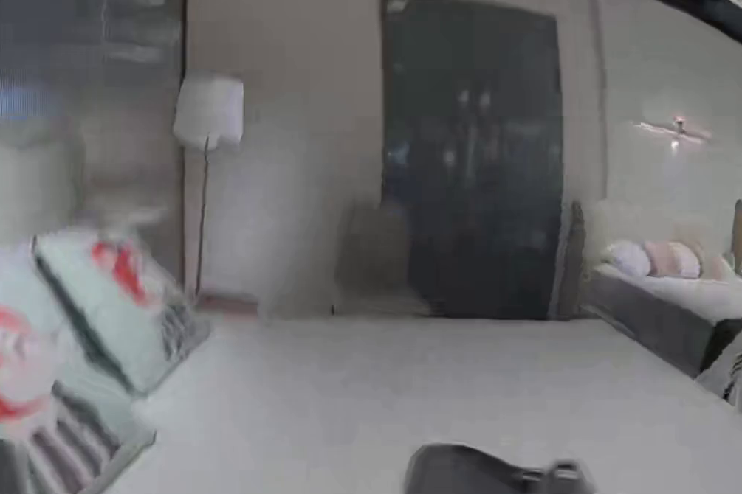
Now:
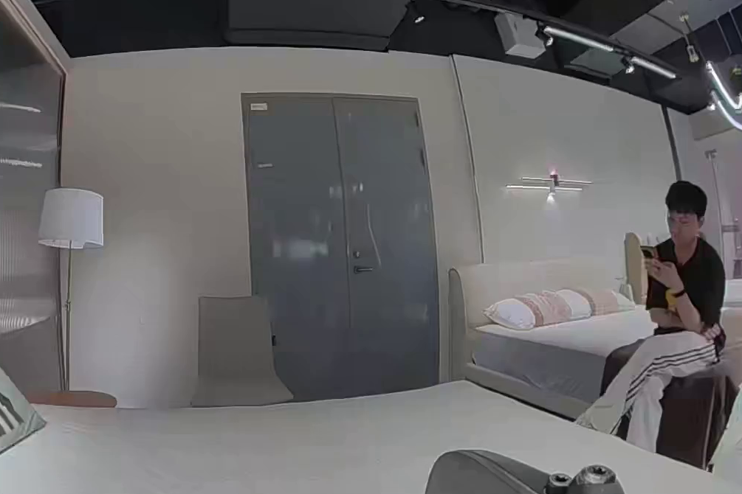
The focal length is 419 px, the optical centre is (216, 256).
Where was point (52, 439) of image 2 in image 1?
[225, 347]
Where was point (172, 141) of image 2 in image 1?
[305, 35]
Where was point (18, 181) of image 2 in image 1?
[141, 71]
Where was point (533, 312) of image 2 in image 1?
[648, 260]
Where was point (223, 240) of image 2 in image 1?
[356, 141]
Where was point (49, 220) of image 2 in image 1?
[186, 115]
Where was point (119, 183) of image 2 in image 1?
[250, 74]
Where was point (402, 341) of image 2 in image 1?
[520, 265]
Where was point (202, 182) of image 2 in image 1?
[337, 79]
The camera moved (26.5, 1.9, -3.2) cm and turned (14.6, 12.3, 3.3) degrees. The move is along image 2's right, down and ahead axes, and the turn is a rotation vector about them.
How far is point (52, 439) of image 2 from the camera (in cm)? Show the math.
In image 1: (225, 347)
Lens distortion: too large to triangulate
Depth by eye: about 102.3 cm
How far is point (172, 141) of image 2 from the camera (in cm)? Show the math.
In image 1: (305, 35)
Lens distortion: too large to triangulate
Depth by eye: about 299.1 cm
